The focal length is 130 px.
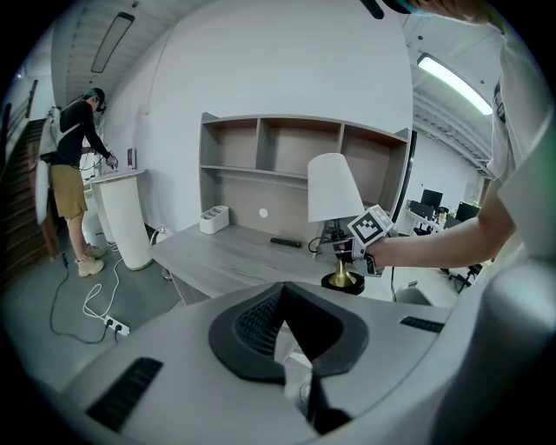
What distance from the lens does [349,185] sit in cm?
29.8

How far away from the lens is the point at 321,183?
320mm

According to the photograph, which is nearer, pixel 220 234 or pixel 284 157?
pixel 284 157

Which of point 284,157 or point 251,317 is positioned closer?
point 251,317

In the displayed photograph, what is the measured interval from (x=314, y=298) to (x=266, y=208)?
63.4 cm

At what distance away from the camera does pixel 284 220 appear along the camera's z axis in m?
0.689

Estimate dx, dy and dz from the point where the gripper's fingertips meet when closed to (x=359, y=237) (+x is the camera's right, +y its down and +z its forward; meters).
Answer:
(0.173, -0.015, 0.158)

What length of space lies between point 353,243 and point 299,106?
61.2 cm

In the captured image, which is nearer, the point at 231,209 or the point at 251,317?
the point at 251,317

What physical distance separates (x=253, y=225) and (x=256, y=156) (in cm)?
39.1

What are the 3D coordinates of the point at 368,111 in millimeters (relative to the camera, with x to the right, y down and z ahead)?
(392, -478, 406)

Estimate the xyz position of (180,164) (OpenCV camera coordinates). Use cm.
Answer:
(-68.9, -39.4, 75.0)

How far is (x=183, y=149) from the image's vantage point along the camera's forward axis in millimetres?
705

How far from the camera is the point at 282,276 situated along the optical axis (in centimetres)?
45.3

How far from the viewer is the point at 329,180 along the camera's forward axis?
12.15 inches

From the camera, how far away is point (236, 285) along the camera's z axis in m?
0.391

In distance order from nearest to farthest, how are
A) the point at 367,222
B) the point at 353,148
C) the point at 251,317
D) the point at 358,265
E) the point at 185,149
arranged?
1. the point at 251,317
2. the point at 367,222
3. the point at 358,265
4. the point at 353,148
5. the point at 185,149

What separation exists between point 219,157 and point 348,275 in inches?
31.91

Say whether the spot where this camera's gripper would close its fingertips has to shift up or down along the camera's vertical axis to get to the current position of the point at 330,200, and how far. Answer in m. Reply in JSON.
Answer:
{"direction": "up", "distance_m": 0.103}

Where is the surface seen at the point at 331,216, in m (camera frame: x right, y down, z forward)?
(0.124, -0.010, 0.299)

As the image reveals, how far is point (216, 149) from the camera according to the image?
63.3 cm

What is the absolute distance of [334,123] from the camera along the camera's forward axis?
385mm

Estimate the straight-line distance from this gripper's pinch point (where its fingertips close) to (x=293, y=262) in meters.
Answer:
0.443

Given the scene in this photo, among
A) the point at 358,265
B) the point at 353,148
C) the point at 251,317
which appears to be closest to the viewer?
the point at 251,317

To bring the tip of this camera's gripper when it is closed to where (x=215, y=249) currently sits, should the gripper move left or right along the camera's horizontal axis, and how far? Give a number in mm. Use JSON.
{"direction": "left", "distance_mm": 288}

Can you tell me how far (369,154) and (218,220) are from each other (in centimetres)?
80.3

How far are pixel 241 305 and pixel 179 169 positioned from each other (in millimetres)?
1059
